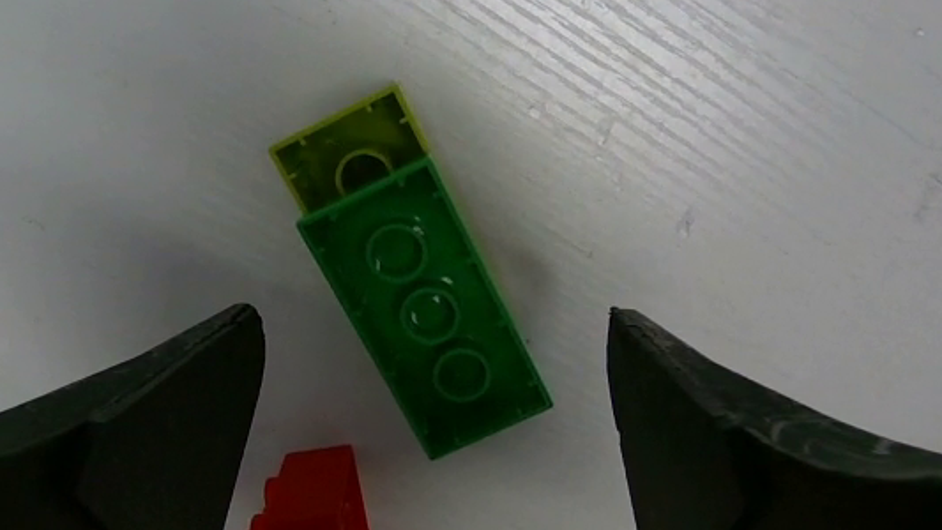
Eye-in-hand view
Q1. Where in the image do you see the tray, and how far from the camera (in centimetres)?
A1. Tray not visible

